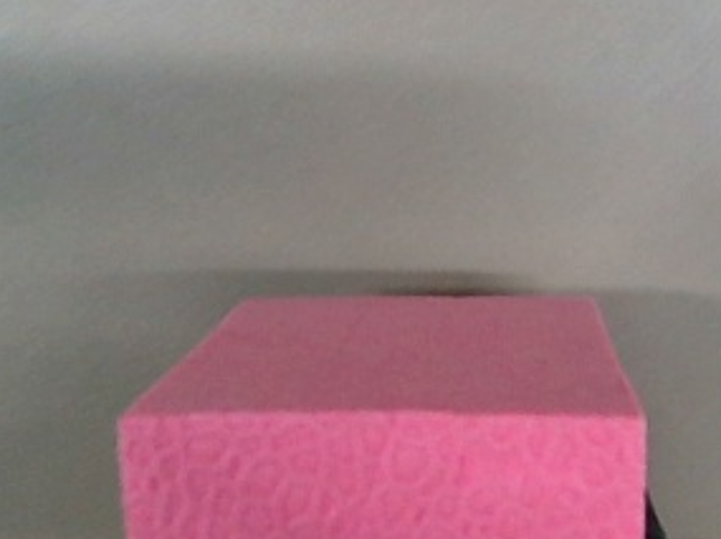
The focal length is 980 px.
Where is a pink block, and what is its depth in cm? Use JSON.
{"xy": [385, 489], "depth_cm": 10.7}
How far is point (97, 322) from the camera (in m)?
0.201
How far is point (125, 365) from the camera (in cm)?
20.1
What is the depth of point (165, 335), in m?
0.200
